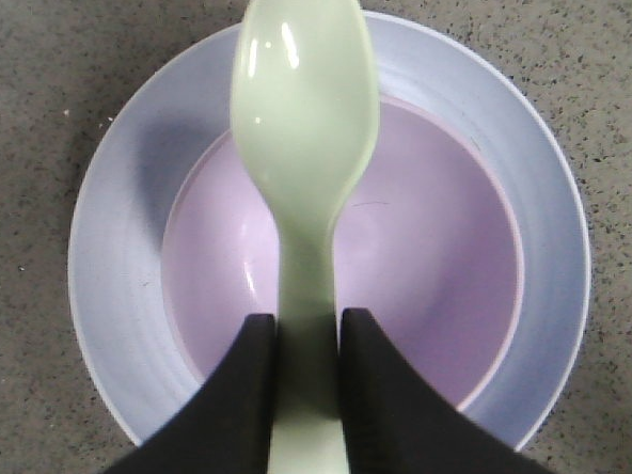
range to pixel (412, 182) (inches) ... 9
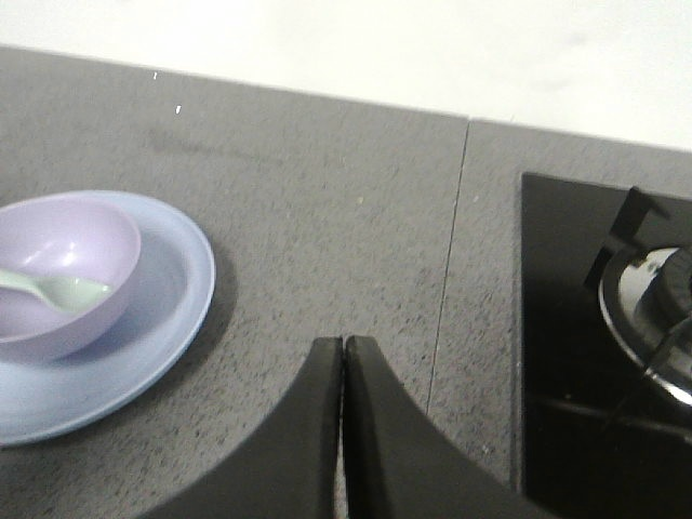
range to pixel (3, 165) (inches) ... 21
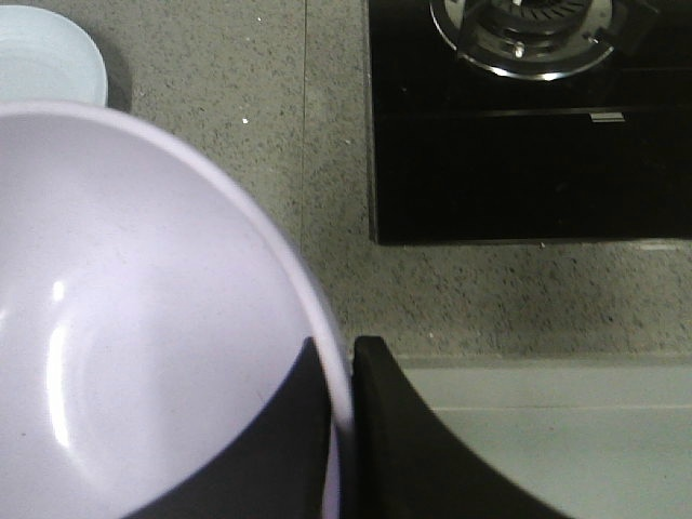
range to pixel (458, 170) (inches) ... 17
